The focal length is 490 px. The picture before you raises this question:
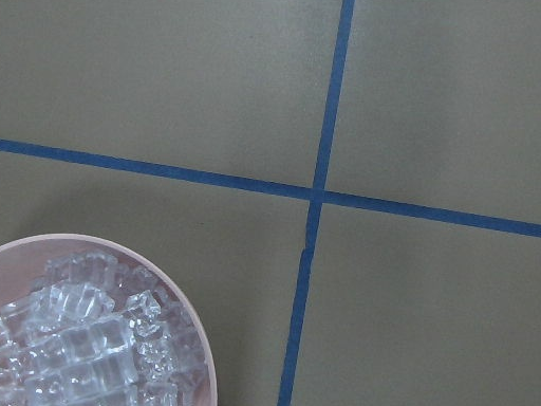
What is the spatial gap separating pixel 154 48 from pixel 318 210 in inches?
7.86

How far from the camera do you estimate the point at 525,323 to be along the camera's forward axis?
38.5 centimetres

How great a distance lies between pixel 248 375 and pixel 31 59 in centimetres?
32.7

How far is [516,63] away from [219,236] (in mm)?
287

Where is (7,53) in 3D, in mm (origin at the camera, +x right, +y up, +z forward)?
(-231, 132, 427)

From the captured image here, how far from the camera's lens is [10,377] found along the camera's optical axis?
35.5 cm

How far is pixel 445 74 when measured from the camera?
0.406m

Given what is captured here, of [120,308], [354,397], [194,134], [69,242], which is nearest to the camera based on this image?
[69,242]

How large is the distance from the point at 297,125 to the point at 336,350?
185mm

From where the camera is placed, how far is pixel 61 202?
41.2cm

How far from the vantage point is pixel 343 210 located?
0.400 metres

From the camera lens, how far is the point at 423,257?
394mm

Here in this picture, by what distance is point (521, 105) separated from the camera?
0.401m

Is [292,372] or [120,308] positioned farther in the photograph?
[292,372]

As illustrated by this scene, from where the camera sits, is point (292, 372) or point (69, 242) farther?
point (292, 372)

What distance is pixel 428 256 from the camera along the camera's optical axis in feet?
1.291

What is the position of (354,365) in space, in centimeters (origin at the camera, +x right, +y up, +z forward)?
(6.6, -12.8, 38.9)

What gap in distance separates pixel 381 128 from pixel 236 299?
18.5 centimetres

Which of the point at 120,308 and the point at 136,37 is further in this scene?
the point at 136,37

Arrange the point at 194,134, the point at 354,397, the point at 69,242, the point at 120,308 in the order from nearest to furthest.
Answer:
the point at 69,242 < the point at 120,308 < the point at 354,397 < the point at 194,134

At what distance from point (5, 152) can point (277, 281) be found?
257 millimetres

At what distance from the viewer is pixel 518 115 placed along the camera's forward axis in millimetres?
400

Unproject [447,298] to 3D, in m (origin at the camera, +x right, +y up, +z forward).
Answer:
(0.140, -0.076, 0.390)
